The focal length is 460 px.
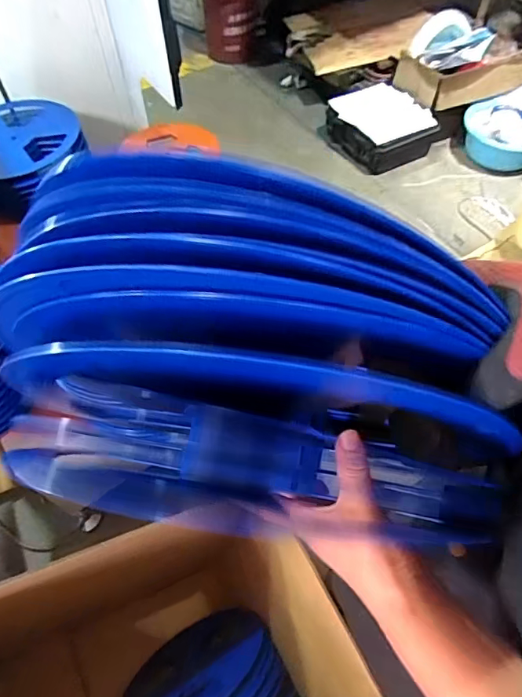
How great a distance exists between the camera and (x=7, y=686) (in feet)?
3.00

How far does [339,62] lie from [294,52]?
0.25 metres

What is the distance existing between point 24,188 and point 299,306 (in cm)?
79.8

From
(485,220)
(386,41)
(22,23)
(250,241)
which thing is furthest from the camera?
(386,41)

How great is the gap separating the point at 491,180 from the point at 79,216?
1875mm

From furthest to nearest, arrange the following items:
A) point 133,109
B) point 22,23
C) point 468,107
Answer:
point 468,107 → point 133,109 → point 22,23

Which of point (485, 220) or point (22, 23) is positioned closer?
point (22, 23)

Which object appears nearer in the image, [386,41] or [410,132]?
[410,132]

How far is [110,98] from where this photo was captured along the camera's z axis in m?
1.46

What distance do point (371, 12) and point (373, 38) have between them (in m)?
0.19

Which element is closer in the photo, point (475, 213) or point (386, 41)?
point (475, 213)

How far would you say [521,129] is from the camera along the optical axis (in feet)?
6.63

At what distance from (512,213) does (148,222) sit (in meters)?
1.71

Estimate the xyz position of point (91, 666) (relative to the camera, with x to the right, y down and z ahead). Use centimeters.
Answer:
(-40.5, 75.9, 101.9)

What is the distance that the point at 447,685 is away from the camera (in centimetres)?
25.5

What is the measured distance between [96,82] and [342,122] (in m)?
1.04

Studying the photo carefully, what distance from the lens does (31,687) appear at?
93.1cm

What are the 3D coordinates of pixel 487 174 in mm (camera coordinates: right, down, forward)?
(930, -708, 2047)

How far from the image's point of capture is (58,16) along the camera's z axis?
1.27 meters

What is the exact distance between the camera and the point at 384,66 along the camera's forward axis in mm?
2293

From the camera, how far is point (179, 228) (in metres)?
0.72

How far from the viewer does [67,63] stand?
54.05 inches

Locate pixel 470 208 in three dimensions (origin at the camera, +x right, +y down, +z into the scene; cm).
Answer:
(82.0, -54.1, 193.1)
